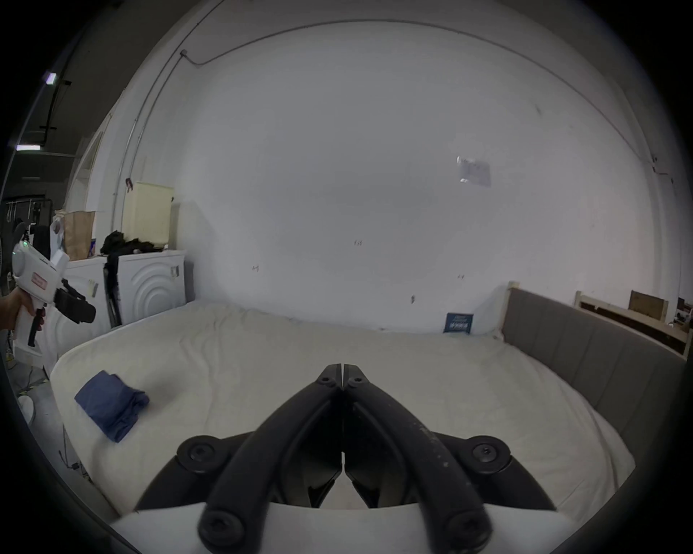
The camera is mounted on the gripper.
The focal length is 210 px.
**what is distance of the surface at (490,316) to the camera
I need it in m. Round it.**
1.04 m

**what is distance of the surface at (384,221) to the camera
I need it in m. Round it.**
1.08 m

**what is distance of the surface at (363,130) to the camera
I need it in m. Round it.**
1.02 m

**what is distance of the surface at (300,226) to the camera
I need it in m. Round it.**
1.15 m

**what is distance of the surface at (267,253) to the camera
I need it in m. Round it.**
1.20 m

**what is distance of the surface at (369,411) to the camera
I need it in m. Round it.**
0.07 m

